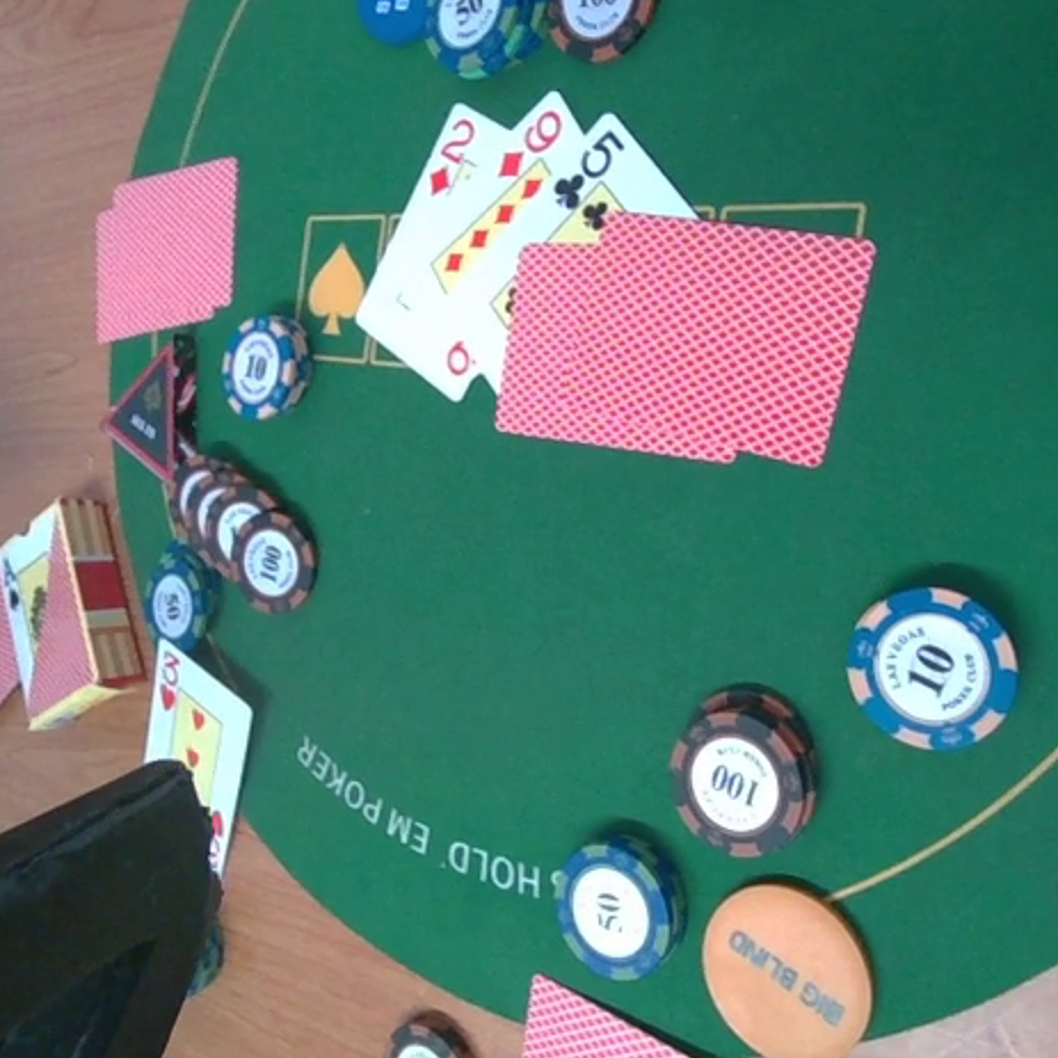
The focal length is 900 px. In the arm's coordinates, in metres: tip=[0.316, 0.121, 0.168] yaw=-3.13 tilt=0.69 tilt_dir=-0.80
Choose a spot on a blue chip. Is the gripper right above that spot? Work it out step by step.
Blue chip: at (931, 661)
Going straight down, the gripper lands at: (937, 668)
Offset right in the picture ~ -0.002 m
Offset up in the picture ~ 0.002 m
Picture right, in the arm's axes = (cos(yaw), sin(yaw)) = (cos(-3.13), sin(-3.13)) = (-1.000, -0.012)
Picture up, in the arm's axes = (-sin(yaw), cos(yaw)) = (0.012, -1.000)
Move = offset right * picture right + offset up * picture up = -0.002 * (-1.000, -0.012) + 0.002 * (0.012, -1.000) = (0.002, -0.002) m
New position = tip + move = (0.316, 0.121) + (0.002, -0.002) = (0.318, 0.119) m
Distance to move = sqrt(0.002**2 + (-0.002)**2) = 0.003 m
Lined up (within 0.02 m)? 0.003 < 0.02, so yes
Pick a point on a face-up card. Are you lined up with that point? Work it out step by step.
Face-up card: at (199, 730)
Going straight down, the gripper lands at: (937, 668)
Offset right in the picture ~ -0.298 m
Offset up in the picture ~ -0.051 m
Picture right, in the arm's axes = (cos(yaw), sin(yaw)) = (cos(-3.13), sin(-3.13)) = (-1.000, -0.012)
Picture up, in the arm's axes = (-sin(yaw), cos(yaw)) = (0.012, -1.000)
Move = offset right * picture right + offset up * picture up = -0.298 * (-1.000, -0.012) + (-0.051) * (0.012, -1.000) = (0.297, 0.055) m
New position = tip + move = (0.316, 0.121) + (0.297, 0.055) = (0.613, 0.176) m
Distance to move = sqrt(0.297**2 + 0.055**2) = 0.302 m
Lined up (within 0.02 m)? 0.302 >= 0.02, so no
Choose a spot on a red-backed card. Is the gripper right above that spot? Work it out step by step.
Red-backed card: at (778, 295)
Going straight down, the gripper lands at: (937, 668)
Offset right in the picture ~ -0.046 m
Offset up in the picture ~ 0.101 m
Picture right, in the arm's axes = (cos(yaw), sin(yaw)) = (cos(-3.13), sin(-3.13)) = (-1.000, -0.012)
Picture up, in the arm's axes = (-sin(yaw), cos(yaw)) = (0.012, -1.000)
Move = offset right * picture right + offset up * picture up = -0.046 * (-1.000, -0.012) + 0.101 * (0.012, -1.000) = (0.047, -0.100) m
New position = tip + move = (0.316, 0.121) + (0.047, -0.100) = (0.363, 0.021) m
Distance to move = sqrt(0.047**2 + (-0.100)**2) = 0.110 m
Lined up (within 0.02 m)? 0.110 >= 0.02, so no
